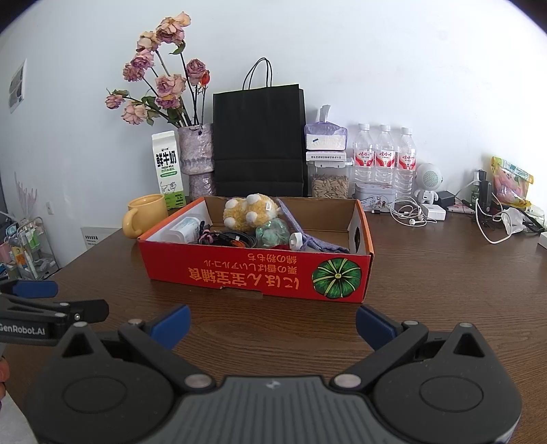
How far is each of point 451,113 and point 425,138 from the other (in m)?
0.131

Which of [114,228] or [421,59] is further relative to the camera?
[114,228]

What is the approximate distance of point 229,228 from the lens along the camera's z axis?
0.438 meters

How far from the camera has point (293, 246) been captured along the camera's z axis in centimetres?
36.2

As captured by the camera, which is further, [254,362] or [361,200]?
[361,200]

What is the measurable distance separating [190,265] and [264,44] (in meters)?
0.694

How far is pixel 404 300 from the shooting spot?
0.303m

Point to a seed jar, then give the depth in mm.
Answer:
[330, 178], 628 mm

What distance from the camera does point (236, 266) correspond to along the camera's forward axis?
0.318 metres

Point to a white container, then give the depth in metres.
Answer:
[184, 231], 0.389 metres

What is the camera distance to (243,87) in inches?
26.22

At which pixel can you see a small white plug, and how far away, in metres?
(297, 239), 0.357 metres

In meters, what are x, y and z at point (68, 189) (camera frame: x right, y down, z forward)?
(-1.143, -0.319, 1.044)

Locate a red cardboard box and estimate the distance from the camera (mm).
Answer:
(239,273), 323 mm

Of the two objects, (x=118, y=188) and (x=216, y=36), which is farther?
(x=118, y=188)

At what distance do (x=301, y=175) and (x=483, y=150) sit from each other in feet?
2.001

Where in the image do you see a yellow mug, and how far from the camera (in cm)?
(147, 216), 52.3 cm

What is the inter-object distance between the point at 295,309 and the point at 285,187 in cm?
43.1

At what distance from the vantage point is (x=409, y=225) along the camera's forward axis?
52.4 centimetres

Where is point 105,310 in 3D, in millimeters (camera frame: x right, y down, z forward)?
(-138, 52, 169)

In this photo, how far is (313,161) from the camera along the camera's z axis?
0.602m

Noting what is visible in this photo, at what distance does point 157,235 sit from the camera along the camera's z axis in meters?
0.383
